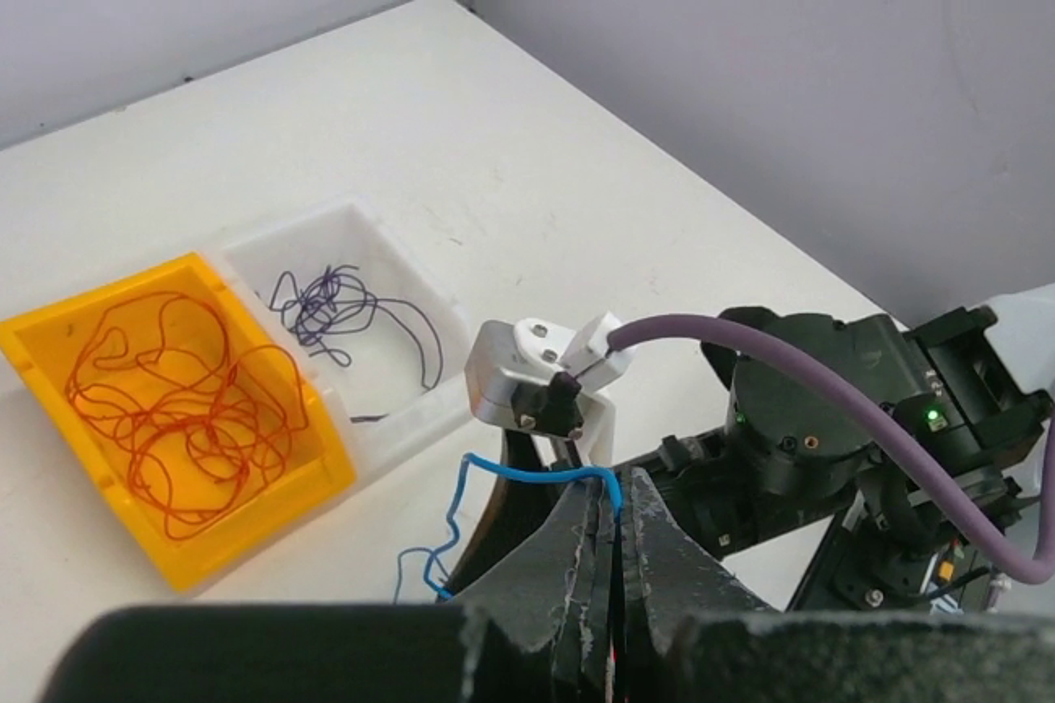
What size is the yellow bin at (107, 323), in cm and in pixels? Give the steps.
True size ≈ 18.5 cm
Opposite edges: (101, 287), (272, 534)
Apparent size = √((272 - 101)² + (534 - 287)²) = 300 px
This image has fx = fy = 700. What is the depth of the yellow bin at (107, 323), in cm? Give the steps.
Distance from the camera = focal length · true size / apparent size = 700 · 18.5 / 300 = 43.2 cm
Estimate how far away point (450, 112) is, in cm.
72.5
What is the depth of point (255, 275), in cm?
49.0
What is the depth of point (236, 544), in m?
0.419
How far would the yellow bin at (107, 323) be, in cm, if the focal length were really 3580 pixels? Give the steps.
Distance from the camera = focal length · true size / apparent size = 3580 · 18.5 / 300 = 220.8 cm
